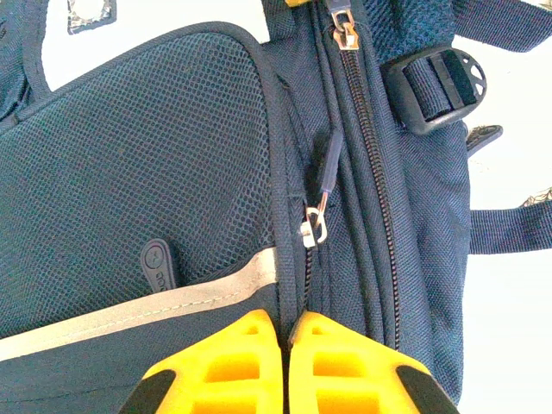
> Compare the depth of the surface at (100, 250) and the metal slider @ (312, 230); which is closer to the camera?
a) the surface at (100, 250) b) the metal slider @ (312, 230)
b)
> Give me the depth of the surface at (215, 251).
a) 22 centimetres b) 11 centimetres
b)
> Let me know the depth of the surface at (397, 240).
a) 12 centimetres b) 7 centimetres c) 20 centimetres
a)
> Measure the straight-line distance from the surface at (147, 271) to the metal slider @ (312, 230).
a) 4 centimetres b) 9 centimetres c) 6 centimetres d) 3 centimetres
c)
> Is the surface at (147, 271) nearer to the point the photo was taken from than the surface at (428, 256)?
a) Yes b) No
a)
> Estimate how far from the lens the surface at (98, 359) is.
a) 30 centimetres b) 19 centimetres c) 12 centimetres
c)
